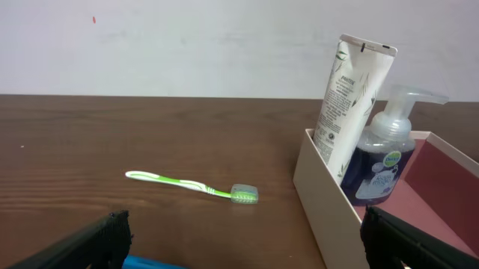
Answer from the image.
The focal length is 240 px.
Input: If I slice the image with a vertical cut through the gripper, which piece, right or left, would not contain the white tube?
Output: left
Input: Using top-left origin pixel coordinates, which of the bottle at [385, 148] or the white tube has the maximum vertical coordinate?
Output: the bottle
Input: Would you disagree or agree that, from the camera's view, the white tube is not on the gripper's left?
Output: agree
